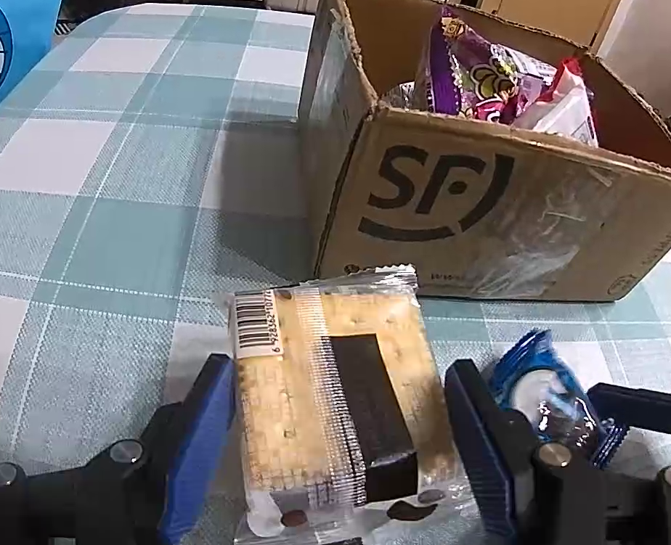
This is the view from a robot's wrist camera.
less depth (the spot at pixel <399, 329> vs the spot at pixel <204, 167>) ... The spot at pixel <399, 329>
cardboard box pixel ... <507, 224>
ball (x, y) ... Ball not visible
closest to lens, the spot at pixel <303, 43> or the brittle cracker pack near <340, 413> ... The brittle cracker pack near <340, 413>
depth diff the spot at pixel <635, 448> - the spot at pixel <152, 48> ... -0.162 m
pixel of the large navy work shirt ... Can't see any large navy work shirt
